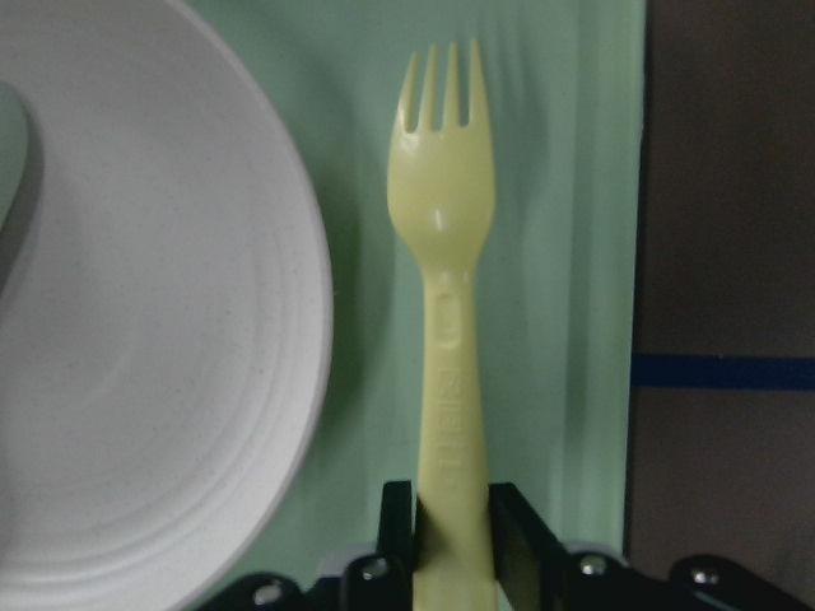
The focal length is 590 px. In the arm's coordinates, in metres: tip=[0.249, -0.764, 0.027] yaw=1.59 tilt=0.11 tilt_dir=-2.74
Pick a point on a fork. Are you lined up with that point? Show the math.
Fork: at (446, 255)
Spot straight below the gripper: (454, 520)
Error right in the image ≈ -0.001 m
Error up in the image ≈ 0.072 m
Image right, in the arm's axes = (cos(yaw), sin(yaw)) = (cos(1.59), sin(1.59)) = (-0.019, 1.000)
Image up, in the arm's axes = (-sin(yaw), cos(yaw)) = (-1.000, -0.019)
Move = error right × image right + error up × image up = -0.001 × (-0.019, 1.000) + 0.072 × (-1.000, -0.019) = (-0.072, -0.002) m
Target = tip + move = (0.249, -0.764) + (-0.072, -0.002) = (0.177, -0.766) m
Length of the move = √((-0.072)² + (-0.002)²) = 0.072 m
Lined up (within 0.02 m)? 0.072 ≥ 0.02, so no
